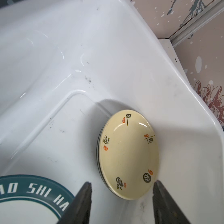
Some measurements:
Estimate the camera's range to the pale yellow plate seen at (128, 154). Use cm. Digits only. 28
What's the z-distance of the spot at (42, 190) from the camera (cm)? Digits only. 17
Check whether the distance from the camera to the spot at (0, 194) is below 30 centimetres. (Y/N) Y.
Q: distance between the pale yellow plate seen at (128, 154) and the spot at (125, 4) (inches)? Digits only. 9
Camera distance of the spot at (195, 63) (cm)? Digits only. 57
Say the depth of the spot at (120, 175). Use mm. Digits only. 252
